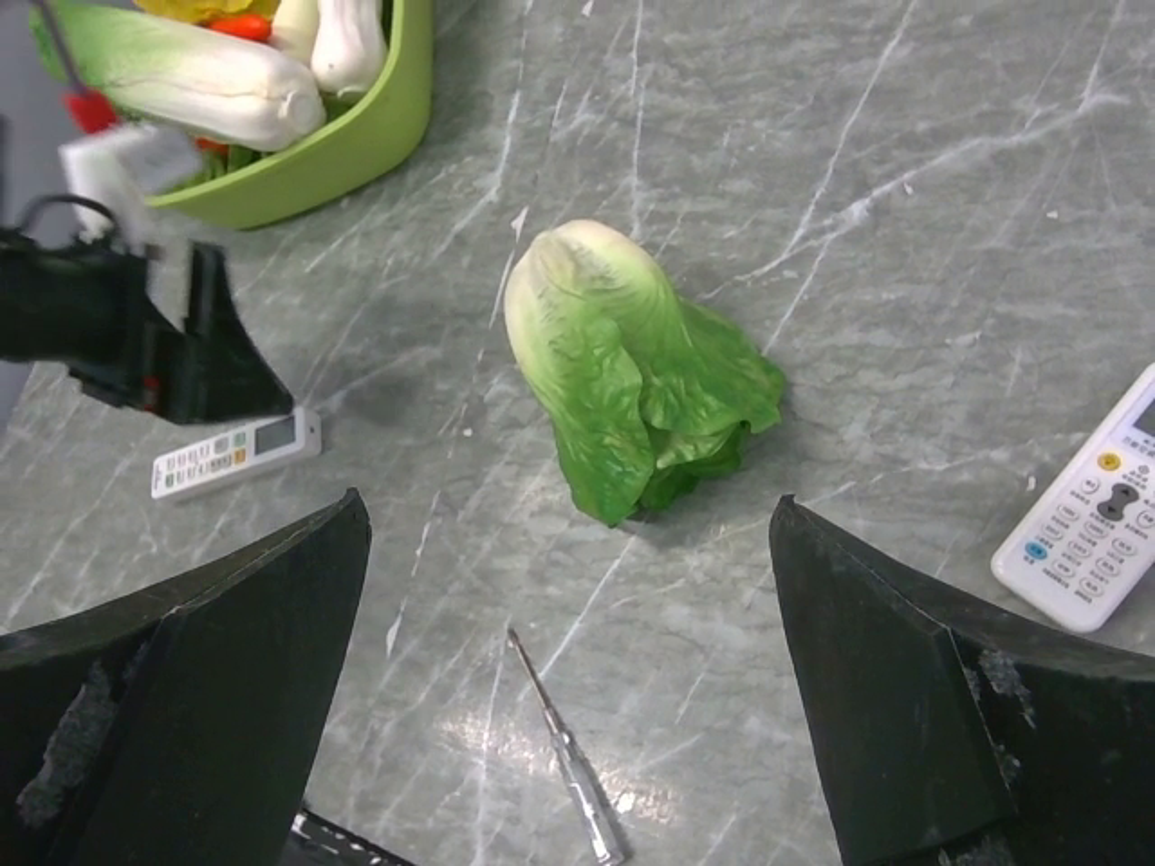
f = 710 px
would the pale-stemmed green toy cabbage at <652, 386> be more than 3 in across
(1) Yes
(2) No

1

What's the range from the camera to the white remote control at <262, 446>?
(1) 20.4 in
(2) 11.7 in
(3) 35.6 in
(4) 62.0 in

1

